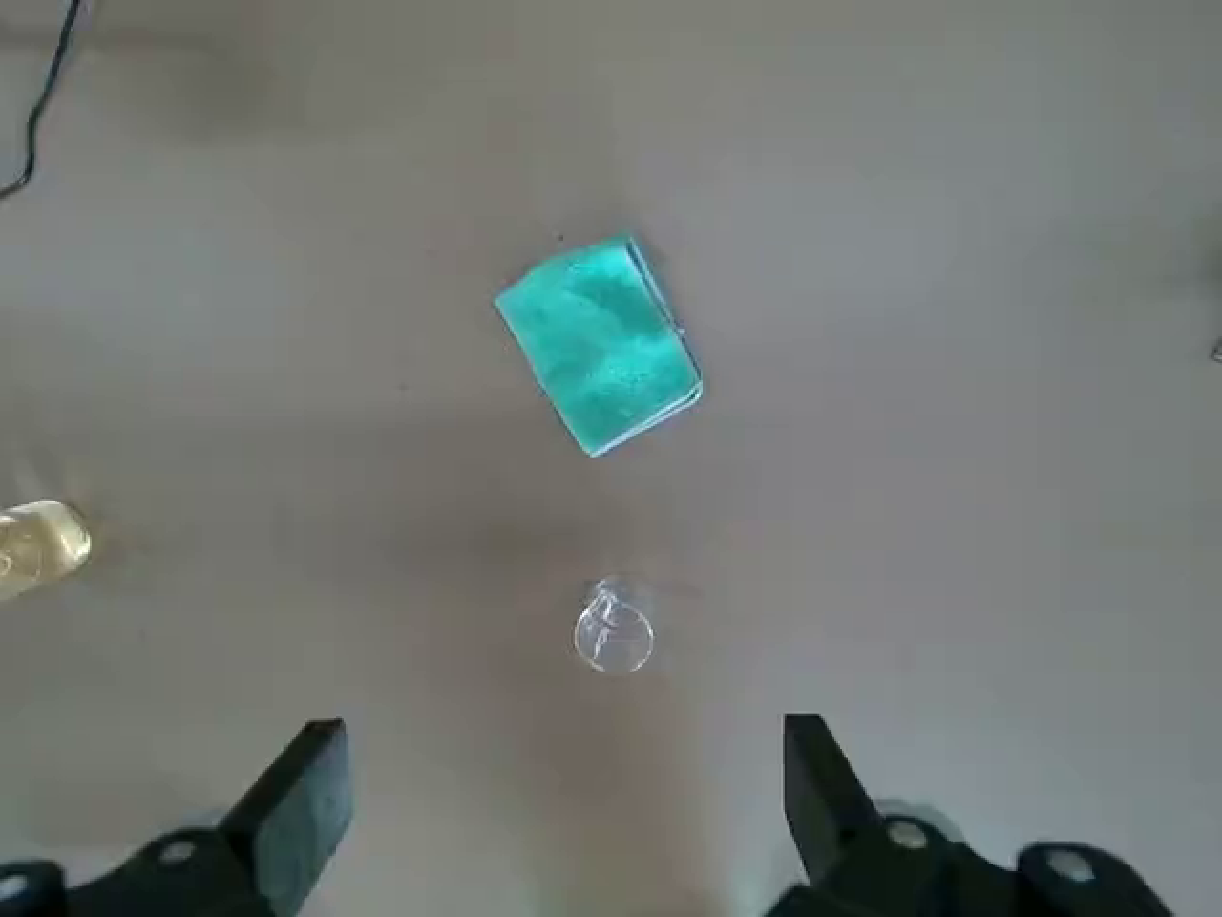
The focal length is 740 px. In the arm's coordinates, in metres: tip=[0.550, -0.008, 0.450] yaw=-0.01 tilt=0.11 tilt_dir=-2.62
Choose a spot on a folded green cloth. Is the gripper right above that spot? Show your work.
Folded green cloth: at (596, 346)
Going straight down, the gripper lands at: (658, 434)
Error right in the image ~ -0.047 m
Error up in the image ~ 0.070 m
Image right, in the arm's axes = (cos(yaw), sin(yaw)) = (cos(-0.01), sin(-0.01)) = (1.000, -0.010)
Image up, in the arm's axes = (-sin(yaw), cos(yaw)) = (0.010, 1.000)
Move = error right * image right + error up * image up = -0.047 * (1.000, -0.010) + 0.070 * (0.010, 1.000) = (-0.046, 0.070) m
New position = tip + move = (0.550, -0.008) + (-0.046, 0.070) = (0.504, 0.062) m
Distance to move = sqrt((-0.046)**2 + 0.070**2) = 0.084 m
Lined up (within 0.02 m)? 0.084 >= 0.02, so no
